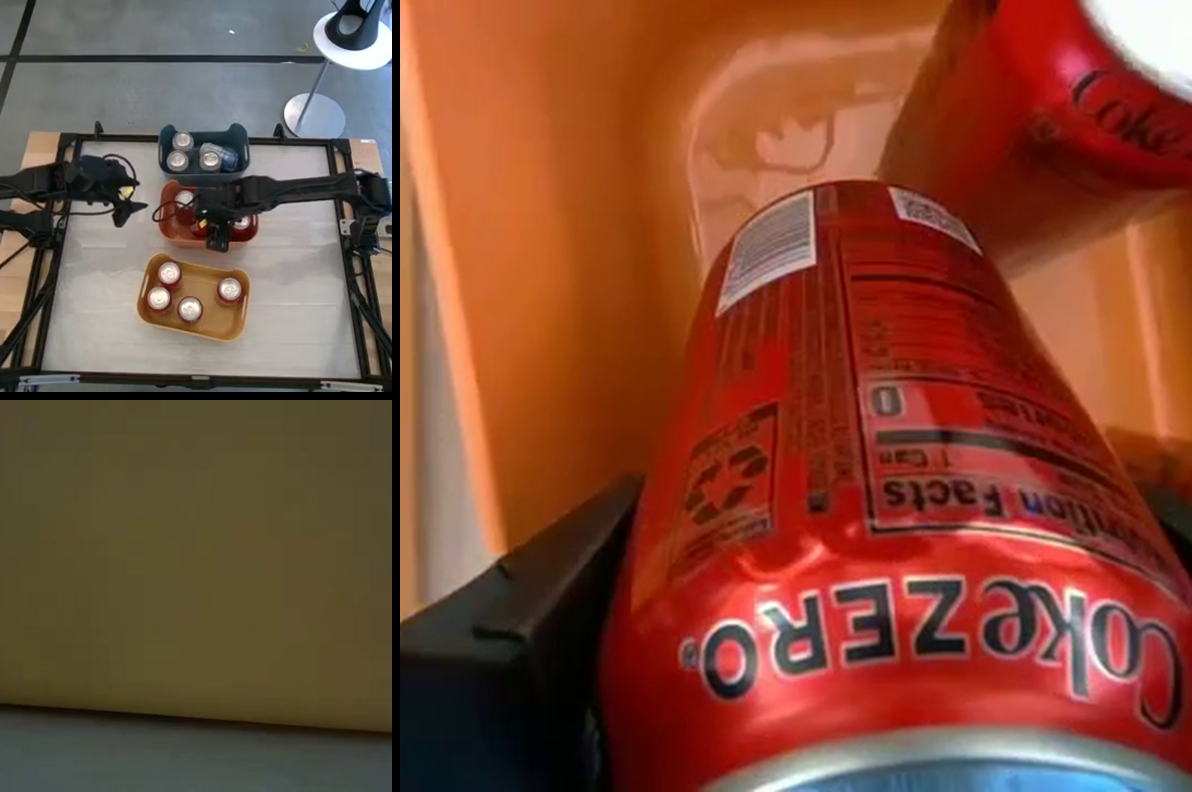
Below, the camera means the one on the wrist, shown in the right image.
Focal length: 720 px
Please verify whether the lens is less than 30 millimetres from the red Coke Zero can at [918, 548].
Nope.

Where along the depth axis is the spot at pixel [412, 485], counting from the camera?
It's about 214 millimetres away.

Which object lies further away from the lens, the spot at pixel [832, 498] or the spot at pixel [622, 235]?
The spot at pixel [622, 235], it's more distant.

